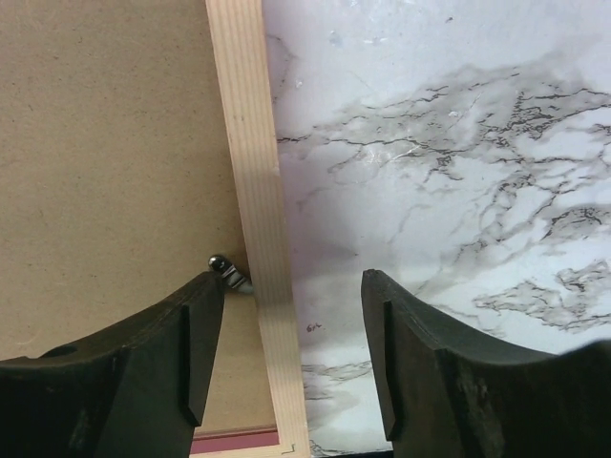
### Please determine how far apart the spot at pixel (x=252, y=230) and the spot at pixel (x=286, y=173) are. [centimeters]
2.6

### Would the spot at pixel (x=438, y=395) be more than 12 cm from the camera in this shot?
no

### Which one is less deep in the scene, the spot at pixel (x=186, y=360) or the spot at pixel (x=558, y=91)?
spot at pixel (x=186, y=360)

